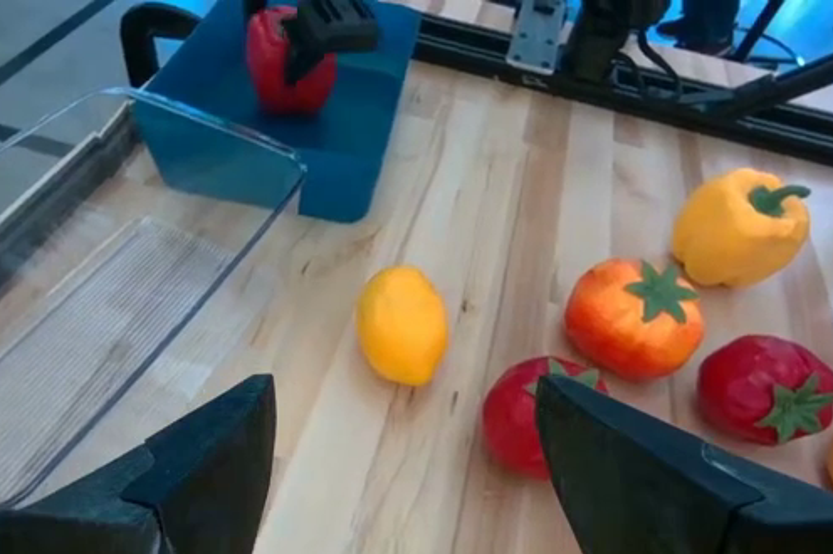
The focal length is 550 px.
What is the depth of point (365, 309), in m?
0.332
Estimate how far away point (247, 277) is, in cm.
38.5
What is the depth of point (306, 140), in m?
0.487
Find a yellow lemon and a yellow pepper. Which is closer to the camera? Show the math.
Yellow lemon: pixel (402, 324), depth ≈ 31.6 cm
Yellow pepper: pixel (741, 232), depth ≈ 37.4 cm
Comparison: 31.6 < 37.4
Closer to the camera: yellow lemon
